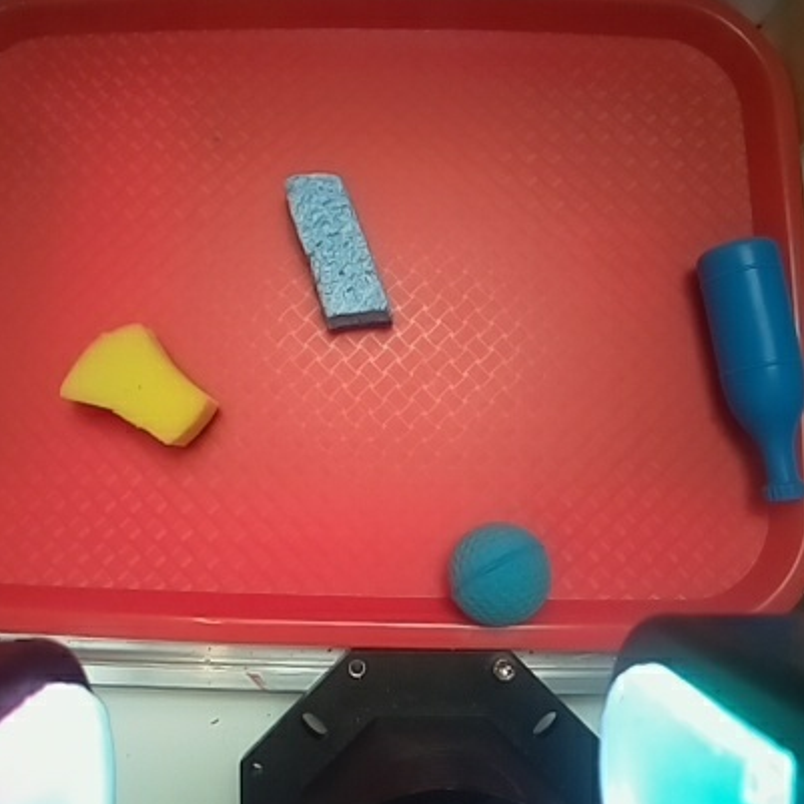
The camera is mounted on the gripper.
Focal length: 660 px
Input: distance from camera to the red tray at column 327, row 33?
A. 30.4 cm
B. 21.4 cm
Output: A
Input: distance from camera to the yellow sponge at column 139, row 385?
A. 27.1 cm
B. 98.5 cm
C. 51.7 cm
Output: A
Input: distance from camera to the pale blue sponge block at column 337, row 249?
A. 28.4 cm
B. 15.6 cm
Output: A
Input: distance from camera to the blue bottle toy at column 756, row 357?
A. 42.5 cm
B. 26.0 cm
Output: B
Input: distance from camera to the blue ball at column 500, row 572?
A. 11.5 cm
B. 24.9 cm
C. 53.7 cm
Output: B
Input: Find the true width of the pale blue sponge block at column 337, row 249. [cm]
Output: 2.6 cm
